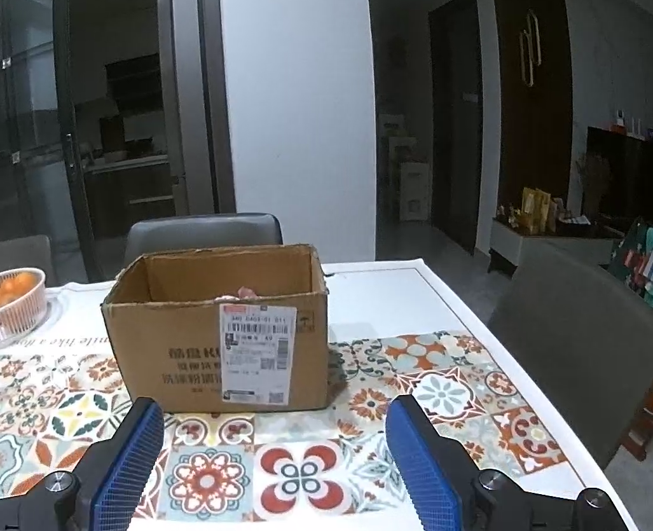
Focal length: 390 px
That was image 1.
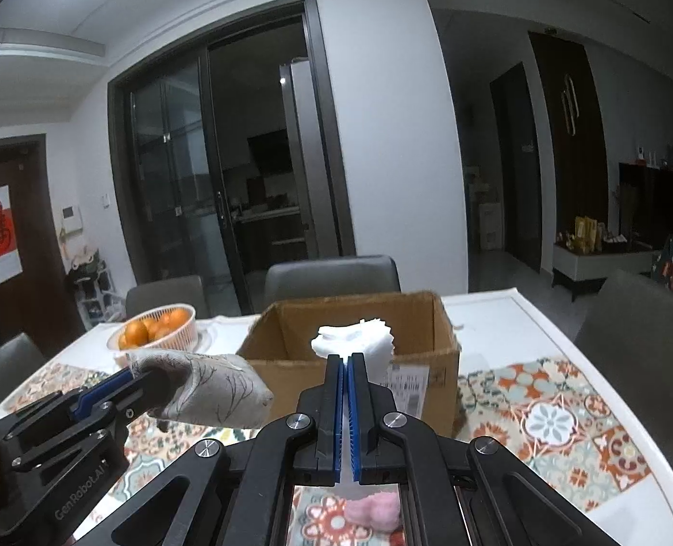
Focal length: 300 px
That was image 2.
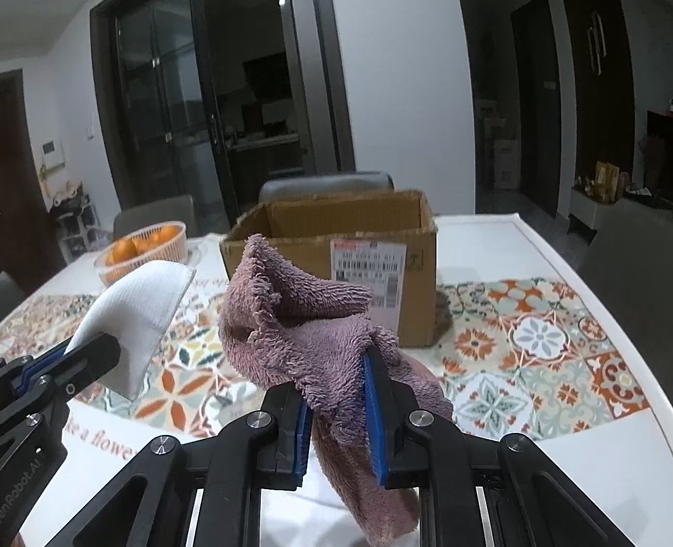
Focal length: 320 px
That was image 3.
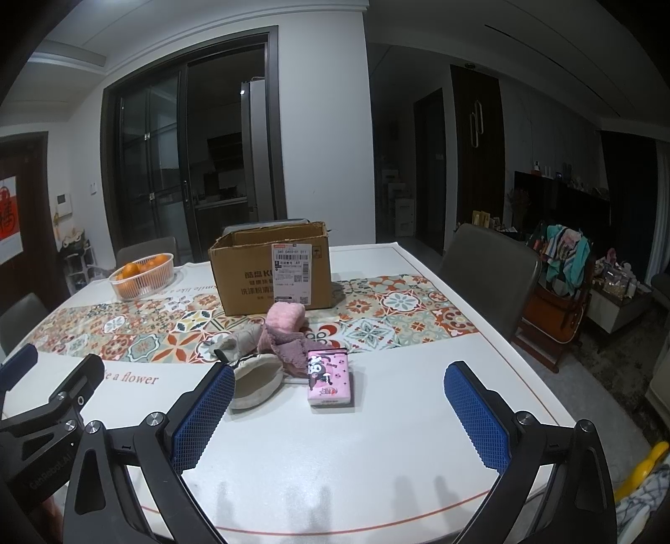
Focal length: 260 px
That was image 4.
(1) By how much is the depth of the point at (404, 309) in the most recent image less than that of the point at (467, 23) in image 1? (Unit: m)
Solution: 1.99
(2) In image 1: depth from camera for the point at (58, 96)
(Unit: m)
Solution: 1.33
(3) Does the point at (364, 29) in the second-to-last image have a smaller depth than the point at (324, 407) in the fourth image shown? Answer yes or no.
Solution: No
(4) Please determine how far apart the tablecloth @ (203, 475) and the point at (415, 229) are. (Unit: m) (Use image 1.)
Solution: 3.41
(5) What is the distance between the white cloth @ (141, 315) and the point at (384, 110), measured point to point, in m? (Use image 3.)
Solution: 1.45
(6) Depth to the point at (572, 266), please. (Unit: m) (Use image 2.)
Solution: 1.72
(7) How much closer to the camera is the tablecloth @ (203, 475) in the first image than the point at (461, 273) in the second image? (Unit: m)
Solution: 1.15
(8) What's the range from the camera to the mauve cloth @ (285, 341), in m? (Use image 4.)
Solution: 0.37
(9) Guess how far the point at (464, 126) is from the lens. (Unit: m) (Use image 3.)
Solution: 1.29
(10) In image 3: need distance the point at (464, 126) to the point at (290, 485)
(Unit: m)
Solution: 1.55
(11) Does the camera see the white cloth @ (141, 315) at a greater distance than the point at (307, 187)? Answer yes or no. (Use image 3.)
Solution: No
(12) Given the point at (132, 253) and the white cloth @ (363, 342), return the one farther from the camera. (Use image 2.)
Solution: point at (132, 253)
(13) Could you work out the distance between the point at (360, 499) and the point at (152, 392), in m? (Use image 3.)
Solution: 0.35
